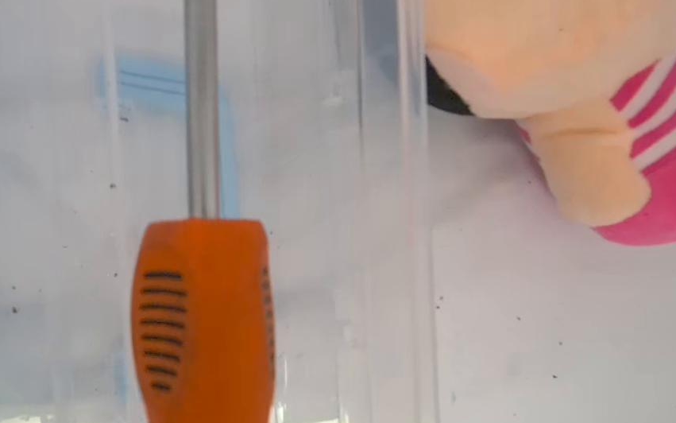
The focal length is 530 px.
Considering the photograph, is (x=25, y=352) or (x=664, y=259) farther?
(x=664, y=259)

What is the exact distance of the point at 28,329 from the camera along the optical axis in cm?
19.2

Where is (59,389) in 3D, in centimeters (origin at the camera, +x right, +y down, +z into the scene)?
(-11.4, 6.9, 19.6)

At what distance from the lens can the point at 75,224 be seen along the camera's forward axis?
0.663 feet

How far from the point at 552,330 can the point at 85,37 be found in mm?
251

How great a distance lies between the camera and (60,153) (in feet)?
0.662

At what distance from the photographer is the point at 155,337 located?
8.1 cm

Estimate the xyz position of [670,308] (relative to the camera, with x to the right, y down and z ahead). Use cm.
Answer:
(16.1, 4.9, 31.6)

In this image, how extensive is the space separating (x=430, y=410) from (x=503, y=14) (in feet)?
0.529

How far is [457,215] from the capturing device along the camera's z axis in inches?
10.68

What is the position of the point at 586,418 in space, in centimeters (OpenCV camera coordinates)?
(11.8, 9.8, 29.4)

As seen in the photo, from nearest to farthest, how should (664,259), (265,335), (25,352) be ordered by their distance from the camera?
(265,335) → (25,352) → (664,259)

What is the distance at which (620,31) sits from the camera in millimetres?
201

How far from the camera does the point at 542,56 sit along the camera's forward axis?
0.643 ft

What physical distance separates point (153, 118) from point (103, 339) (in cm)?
8.9

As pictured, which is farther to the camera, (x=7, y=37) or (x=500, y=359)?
(x=500, y=359)

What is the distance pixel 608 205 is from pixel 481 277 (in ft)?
0.226

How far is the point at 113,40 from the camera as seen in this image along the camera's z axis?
0.700 ft

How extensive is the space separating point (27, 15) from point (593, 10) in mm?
199

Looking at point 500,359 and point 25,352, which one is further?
point 500,359

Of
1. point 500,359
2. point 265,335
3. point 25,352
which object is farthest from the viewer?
point 500,359

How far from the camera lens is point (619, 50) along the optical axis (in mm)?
207
